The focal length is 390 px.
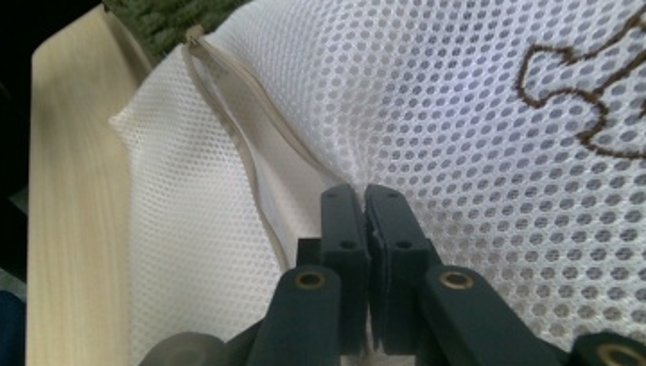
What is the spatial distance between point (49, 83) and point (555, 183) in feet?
1.483

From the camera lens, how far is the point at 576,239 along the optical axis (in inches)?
3.82

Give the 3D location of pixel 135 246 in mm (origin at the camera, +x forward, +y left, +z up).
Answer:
(209, 101, -34)

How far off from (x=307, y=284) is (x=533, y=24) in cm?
13.0

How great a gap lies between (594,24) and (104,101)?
0.336m

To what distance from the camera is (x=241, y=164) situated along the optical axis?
20.9 cm

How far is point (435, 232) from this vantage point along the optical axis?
13.3 cm

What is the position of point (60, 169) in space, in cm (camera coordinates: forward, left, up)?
(29.2, 19.8, 1.0)

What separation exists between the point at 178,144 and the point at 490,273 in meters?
0.185

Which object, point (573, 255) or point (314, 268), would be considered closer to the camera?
point (314, 268)

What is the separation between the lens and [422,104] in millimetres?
155

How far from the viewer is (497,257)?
0.113m

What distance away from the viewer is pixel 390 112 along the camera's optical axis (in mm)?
155

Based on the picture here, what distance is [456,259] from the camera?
12.3cm

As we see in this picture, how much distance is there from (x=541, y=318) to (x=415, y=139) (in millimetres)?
78

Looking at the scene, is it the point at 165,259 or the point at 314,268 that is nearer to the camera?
the point at 314,268

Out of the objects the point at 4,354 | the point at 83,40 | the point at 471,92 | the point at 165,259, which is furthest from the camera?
the point at 83,40

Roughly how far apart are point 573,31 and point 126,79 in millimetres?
325

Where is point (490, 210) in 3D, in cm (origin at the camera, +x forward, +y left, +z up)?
(12.1, -5.2, -0.9)

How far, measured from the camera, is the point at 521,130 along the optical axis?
12.4cm

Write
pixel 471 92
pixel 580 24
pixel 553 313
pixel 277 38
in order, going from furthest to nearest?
pixel 277 38
pixel 471 92
pixel 580 24
pixel 553 313

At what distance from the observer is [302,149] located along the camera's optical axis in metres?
0.168
